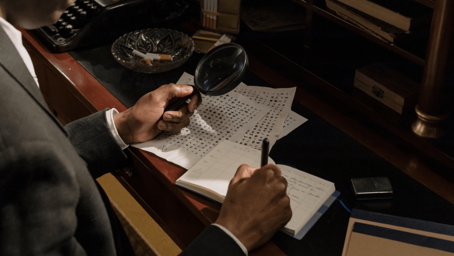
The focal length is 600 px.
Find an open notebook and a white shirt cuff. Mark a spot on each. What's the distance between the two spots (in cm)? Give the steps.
Open notebook: pixel (297, 180), depth ≈ 91.6 cm
White shirt cuff: pixel (114, 128), depth ≈ 97.7 cm
Difference across the image ≈ 30.2 cm
Depth difference = 97.7 - 91.6 = 6.1 cm
Distance = sqrt(difference across the image^2 + depth difference^2) = sqrt(30.2^2 + 6.1^2) = 30.8 cm
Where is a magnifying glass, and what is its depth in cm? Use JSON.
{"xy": [217, 73], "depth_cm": 104.0}
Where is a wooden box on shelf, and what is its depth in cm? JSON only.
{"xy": [388, 86], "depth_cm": 101.2}
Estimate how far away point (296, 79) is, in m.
1.164
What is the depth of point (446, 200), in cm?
89.5
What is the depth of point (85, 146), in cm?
96.4
